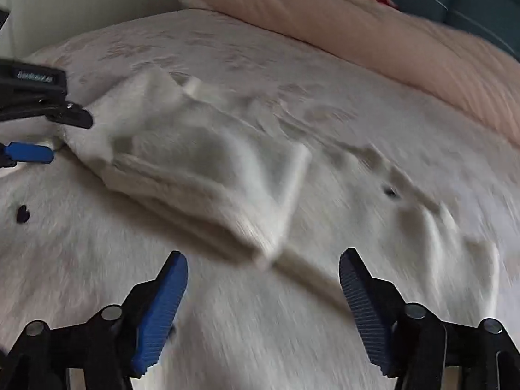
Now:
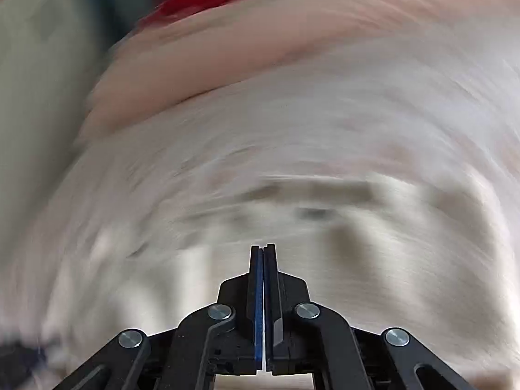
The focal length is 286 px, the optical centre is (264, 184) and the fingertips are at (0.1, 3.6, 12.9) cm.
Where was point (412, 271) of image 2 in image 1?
[443, 272]
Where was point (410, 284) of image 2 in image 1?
[439, 278]
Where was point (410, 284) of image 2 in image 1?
[439, 279]
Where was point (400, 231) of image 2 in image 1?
[446, 245]
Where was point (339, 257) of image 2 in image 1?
[405, 231]
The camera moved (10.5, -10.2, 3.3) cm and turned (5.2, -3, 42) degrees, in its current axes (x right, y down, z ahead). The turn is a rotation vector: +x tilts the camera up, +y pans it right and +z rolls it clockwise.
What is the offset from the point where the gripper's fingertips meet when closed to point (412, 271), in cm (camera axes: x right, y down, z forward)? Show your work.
Same point in image 1: (443, 272)
Lens distortion: too large to triangulate
Depth by eye: about 18.3 cm
Right of the camera: about 10.9 cm
Down from the camera: about 6.4 cm
From the fingertips = (right, down, depth) - fingertips = (10.9, 6.4, 18.3) - (0.1, 3.6, 12.9) = (10.8, 2.8, 5.4) cm
Is that point where the fingertips would close? no
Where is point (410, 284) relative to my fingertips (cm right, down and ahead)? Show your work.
Same point in image 1: (439, 278)
Lens distortion: too large to triangulate
Depth by eye: about 17.7 cm
Right of the camera: about 10.5 cm
Down from the camera: about 7.2 cm
From the fingertips = (right, down, depth) - fingertips = (10.5, 7.2, 17.7) - (0.1, 3.6, 12.9) = (10.4, 3.6, 4.8) cm
Is that point where the fingertips would close? no
